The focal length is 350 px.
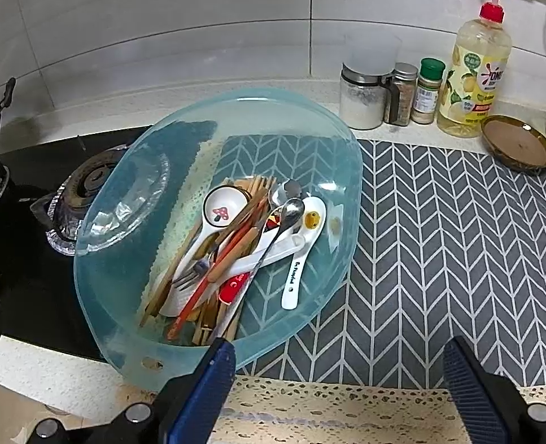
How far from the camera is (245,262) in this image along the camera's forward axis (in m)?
0.348

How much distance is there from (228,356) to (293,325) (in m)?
0.112

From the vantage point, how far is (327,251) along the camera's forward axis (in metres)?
0.368

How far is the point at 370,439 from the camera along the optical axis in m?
0.247

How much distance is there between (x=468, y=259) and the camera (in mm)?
354

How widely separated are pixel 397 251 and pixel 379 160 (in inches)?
6.28

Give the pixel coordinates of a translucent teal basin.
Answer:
(330,150)

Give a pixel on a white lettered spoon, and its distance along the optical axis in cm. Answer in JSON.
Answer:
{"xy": [296, 275], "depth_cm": 35.0}

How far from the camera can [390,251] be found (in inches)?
14.75

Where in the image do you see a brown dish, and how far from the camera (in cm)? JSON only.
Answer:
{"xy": [516, 143], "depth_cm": 47.1}

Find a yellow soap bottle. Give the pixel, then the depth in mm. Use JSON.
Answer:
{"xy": [476, 77], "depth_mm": 415}

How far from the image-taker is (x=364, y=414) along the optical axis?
0.262 meters

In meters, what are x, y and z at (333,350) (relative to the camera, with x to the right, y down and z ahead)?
(0.055, 0.121, 0.308)

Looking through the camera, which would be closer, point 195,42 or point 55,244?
point 55,244

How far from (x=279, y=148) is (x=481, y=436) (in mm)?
463

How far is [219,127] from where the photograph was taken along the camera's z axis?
471 mm

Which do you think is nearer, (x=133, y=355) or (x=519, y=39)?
(x=133, y=355)

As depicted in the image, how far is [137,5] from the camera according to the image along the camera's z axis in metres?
0.492

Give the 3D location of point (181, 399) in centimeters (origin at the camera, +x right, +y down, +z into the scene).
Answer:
(-2.7, 4.7, 8.4)

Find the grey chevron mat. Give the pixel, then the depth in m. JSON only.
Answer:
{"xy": [472, 236], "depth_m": 0.374}

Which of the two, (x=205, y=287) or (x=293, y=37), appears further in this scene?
(x=293, y=37)

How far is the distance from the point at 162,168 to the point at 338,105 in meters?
0.312
